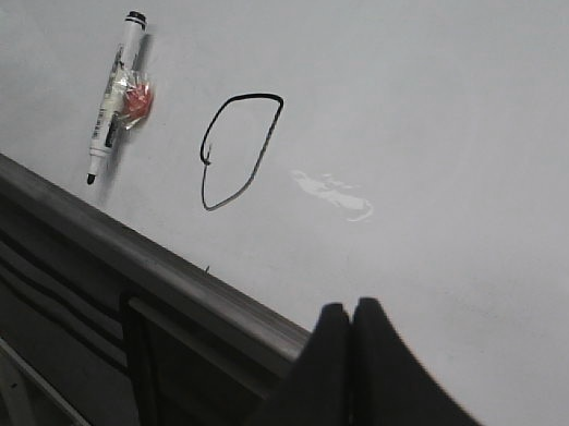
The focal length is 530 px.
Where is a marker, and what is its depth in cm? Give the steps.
Location: (105, 132)
Endpoints: (91, 183), (138, 12)
Apparent span = √((138 − 91)² + (183 − 12)²) = 177 px
Real span ≈ 13.6 cm
Depth = focal length × real span ÷ apparent span = 530 × 13.6 ÷ 177 = 40.7 cm
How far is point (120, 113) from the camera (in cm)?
41.0
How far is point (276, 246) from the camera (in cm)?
33.9
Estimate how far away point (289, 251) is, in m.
0.334
